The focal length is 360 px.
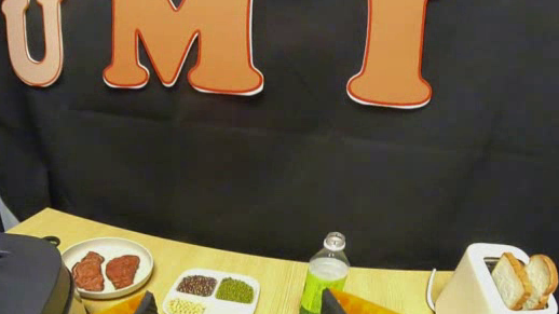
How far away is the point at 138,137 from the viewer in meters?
0.748

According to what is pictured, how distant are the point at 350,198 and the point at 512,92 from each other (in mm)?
431

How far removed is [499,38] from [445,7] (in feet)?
0.444

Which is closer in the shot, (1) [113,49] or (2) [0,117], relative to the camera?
(1) [113,49]

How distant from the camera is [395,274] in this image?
67.9cm

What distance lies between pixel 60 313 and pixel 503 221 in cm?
85.4

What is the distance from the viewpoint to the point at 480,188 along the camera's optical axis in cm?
65.5

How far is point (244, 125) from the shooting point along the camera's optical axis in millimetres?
696

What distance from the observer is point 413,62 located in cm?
59.9

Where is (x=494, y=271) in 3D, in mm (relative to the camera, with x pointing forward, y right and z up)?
(439, 344, -203)

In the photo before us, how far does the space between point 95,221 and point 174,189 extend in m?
0.273

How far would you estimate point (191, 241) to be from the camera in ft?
2.689

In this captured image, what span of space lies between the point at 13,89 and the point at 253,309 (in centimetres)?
93.0

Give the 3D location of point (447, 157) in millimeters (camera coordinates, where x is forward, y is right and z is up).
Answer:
(648, 344, -3)

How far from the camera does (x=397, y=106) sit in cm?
63.2

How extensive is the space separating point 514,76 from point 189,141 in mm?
715

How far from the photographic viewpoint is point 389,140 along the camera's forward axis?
0.657m

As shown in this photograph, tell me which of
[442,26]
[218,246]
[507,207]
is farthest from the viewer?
[218,246]

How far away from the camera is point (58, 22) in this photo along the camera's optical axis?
67.6cm

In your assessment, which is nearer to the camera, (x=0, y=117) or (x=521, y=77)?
(x=521, y=77)

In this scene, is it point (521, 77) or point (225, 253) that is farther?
point (225, 253)

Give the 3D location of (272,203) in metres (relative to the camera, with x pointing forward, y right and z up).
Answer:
(0.743, -0.014, -0.114)

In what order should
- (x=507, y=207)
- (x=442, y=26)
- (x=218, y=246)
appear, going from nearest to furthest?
(x=442, y=26), (x=507, y=207), (x=218, y=246)
